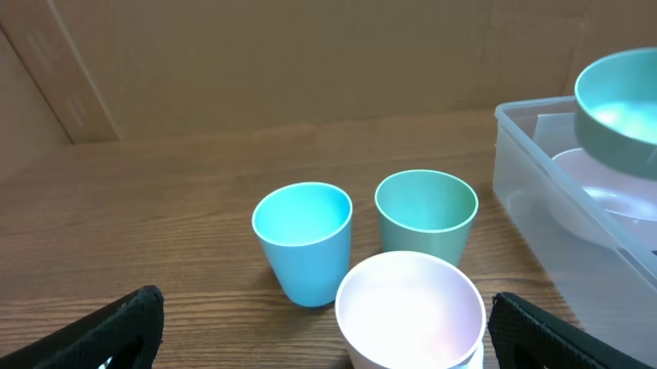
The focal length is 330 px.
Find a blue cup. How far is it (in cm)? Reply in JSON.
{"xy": [302, 214], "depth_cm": 29.0}
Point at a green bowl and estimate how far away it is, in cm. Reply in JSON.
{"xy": [617, 81], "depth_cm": 27.0}
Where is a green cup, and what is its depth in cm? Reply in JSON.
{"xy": [427, 203], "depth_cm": 29.4}
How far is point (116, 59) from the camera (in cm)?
54.5
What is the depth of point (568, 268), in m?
0.246
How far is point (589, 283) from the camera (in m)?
0.223
